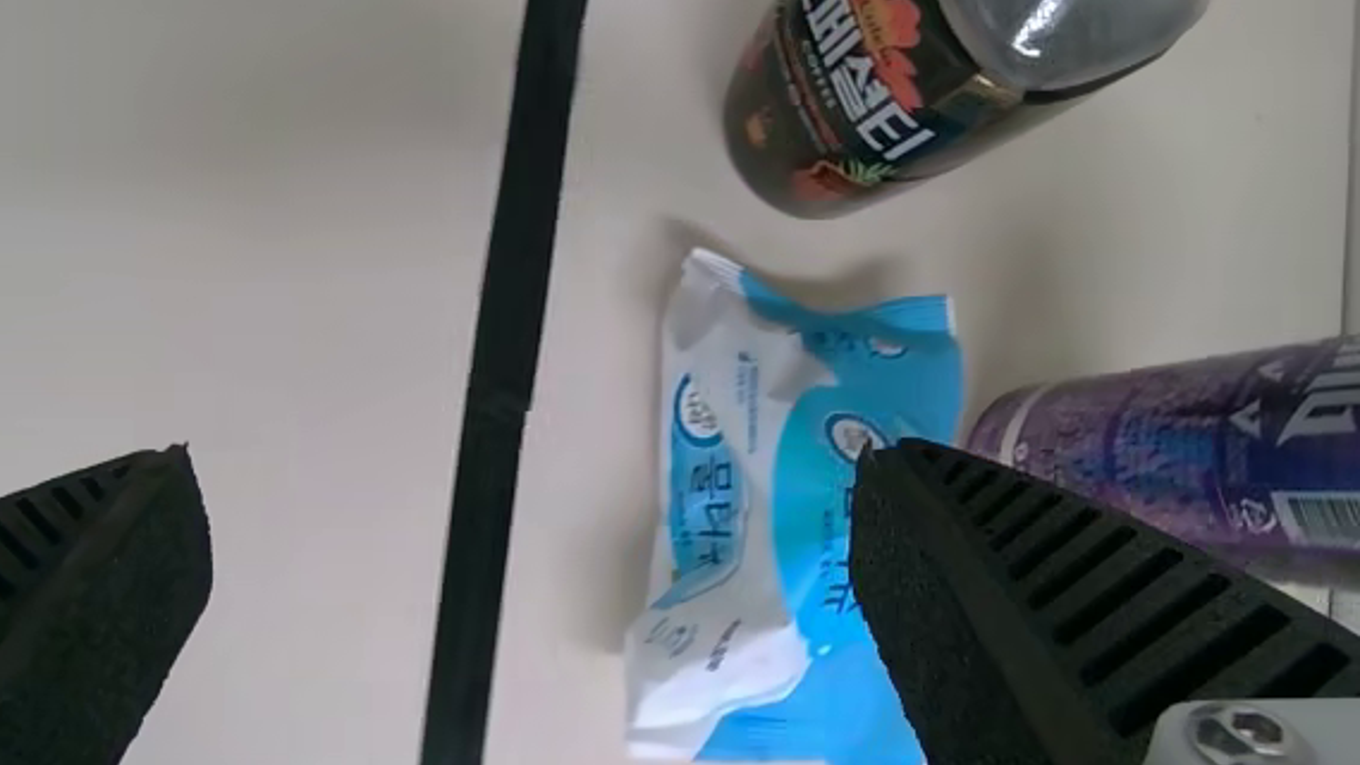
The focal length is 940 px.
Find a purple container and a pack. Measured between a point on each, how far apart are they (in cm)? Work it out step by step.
Purple container: pixel (1193, 448), depth ≈ 22.2 cm
Pack: pixel (799, 531), depth ≈ 23.0 cm
Difference in the image plane ≈ 9.5 cm
Depth difference = 23.0 - 22.2 = 0.8 cm
Total distance = sqrt(difference in the image plane^2 + depth difference^2) = sqrt(9.5^2 + 0.8^2) = 9.5 cm
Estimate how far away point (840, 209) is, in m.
0.286
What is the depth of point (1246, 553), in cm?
21.5
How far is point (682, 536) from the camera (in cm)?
26.8
